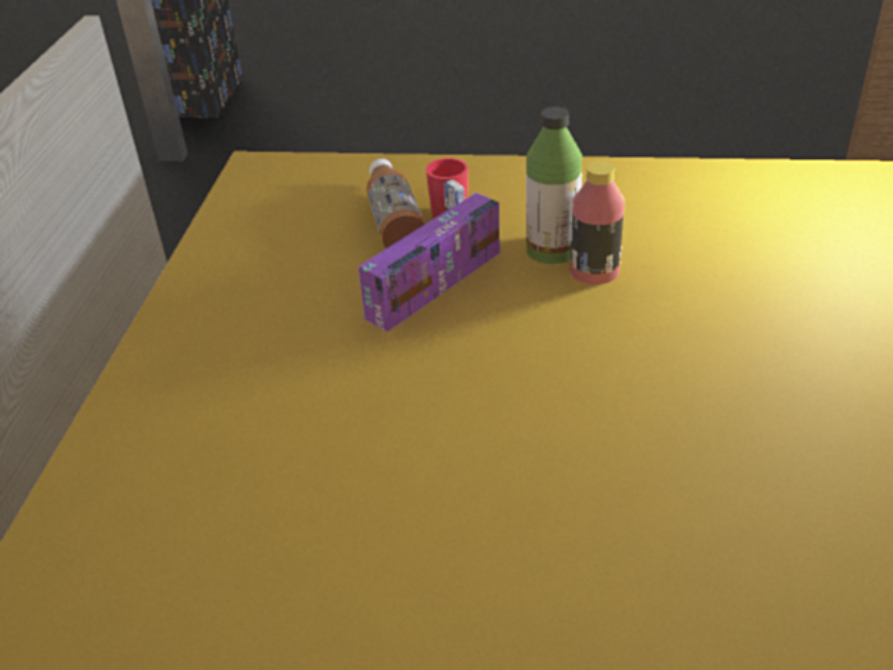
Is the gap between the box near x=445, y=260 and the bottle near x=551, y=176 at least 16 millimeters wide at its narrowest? Yes.
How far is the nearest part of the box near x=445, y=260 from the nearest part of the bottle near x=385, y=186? Roughly 37 millimeters.
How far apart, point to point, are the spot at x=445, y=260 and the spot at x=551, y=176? Roughly 151 millimeters.
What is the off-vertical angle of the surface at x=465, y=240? Roughly 0 deg.
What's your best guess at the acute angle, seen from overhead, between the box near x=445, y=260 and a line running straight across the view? Roughly 48 deg.
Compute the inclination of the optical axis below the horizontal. Roughly 39 deg.
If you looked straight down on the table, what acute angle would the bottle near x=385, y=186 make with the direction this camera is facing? Roughly 11 deg.
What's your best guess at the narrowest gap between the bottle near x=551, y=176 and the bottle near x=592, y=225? Roughly 6 millimeters.
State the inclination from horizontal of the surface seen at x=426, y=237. Roughly 1 deg.
